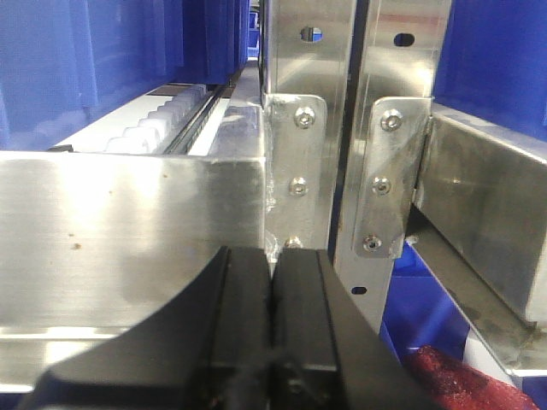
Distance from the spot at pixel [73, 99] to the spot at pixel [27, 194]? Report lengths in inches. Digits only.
5
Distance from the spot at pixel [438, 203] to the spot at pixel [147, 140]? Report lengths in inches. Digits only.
8
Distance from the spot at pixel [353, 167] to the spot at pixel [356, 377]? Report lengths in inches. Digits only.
9
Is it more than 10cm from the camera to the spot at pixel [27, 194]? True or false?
True.
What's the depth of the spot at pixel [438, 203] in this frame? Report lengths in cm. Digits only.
27
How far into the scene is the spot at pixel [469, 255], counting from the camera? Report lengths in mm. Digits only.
248
